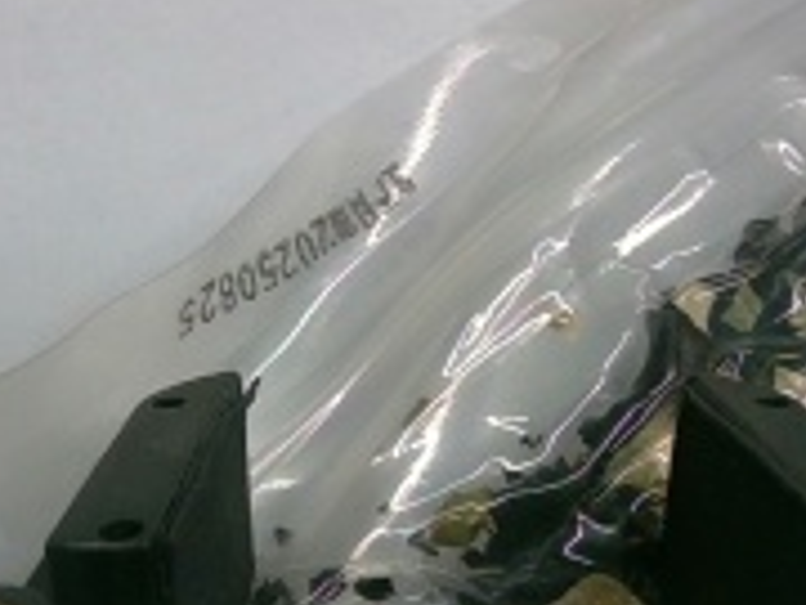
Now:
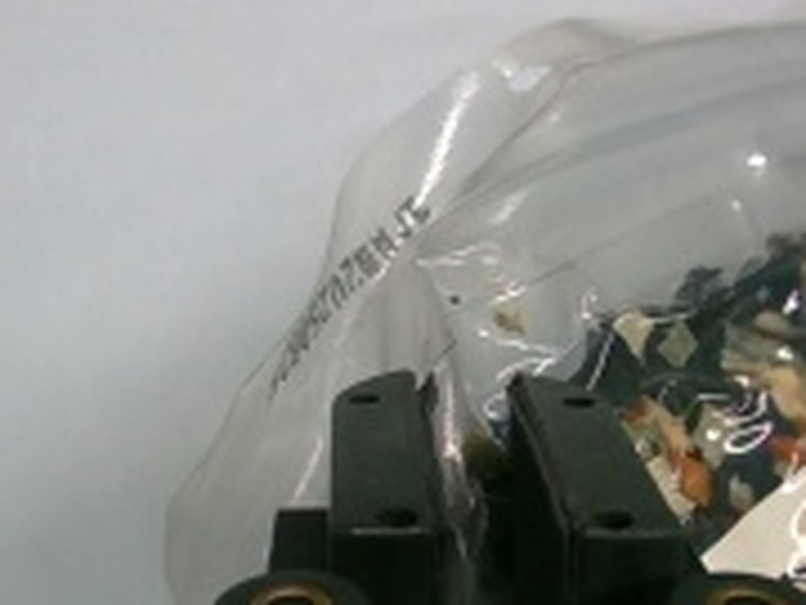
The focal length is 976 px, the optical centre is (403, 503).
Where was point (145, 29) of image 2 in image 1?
out of view
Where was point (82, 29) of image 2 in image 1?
out of view
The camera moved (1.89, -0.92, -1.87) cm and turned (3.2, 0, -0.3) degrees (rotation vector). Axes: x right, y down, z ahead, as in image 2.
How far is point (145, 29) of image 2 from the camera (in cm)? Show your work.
Match in image 1: out of view, so can't triangulate
Depth ≈ 17.2 cm
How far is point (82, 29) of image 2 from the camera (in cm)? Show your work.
Match in image 1: out of view, so can't triangulate
Depth ≈ 16.8 cm
